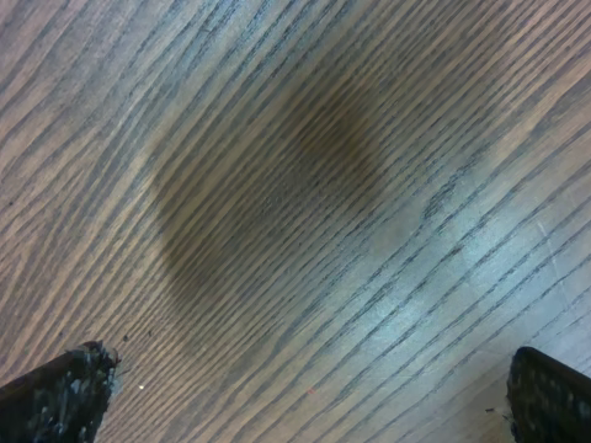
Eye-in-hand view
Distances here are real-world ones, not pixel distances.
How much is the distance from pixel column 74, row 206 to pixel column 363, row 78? 110 mm
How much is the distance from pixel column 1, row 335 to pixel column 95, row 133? 98 mm
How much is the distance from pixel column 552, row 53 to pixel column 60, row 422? 160 mm
